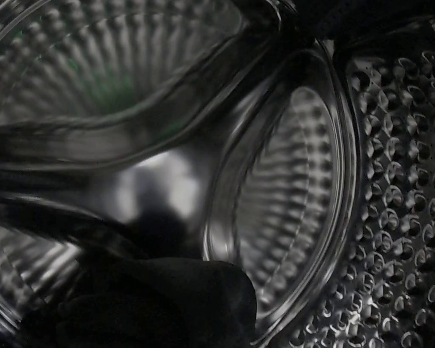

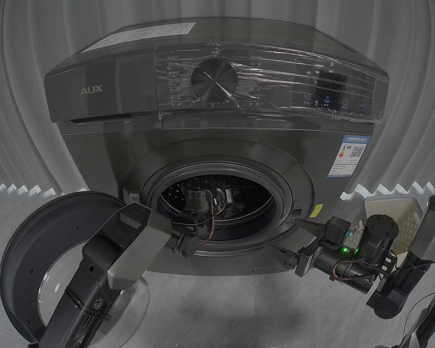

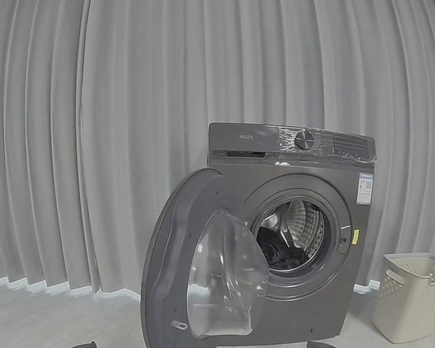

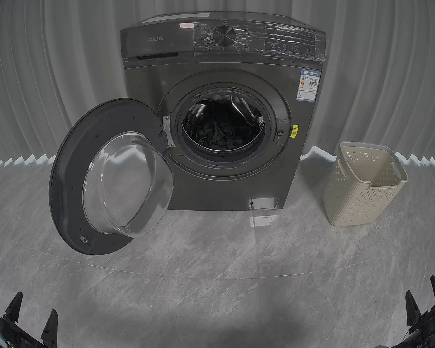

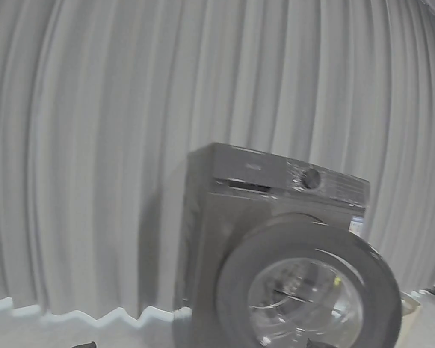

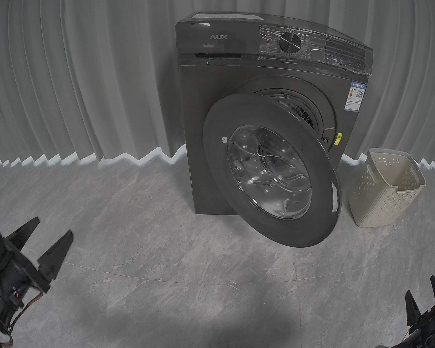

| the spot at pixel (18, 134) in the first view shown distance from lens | 15 centimetres |
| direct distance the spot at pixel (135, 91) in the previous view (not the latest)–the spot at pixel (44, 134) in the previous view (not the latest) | 41 centimetres |
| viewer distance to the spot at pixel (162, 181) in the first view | 17 centimetres |
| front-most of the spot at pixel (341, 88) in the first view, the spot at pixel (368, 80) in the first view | the spot at pixel (368, 80) in the first view |
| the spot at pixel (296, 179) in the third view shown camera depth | 72 centimetres |
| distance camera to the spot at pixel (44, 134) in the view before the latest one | 76 centimetres |
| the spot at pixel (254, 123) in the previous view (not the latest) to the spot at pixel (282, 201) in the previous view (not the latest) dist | 60 centimetres |
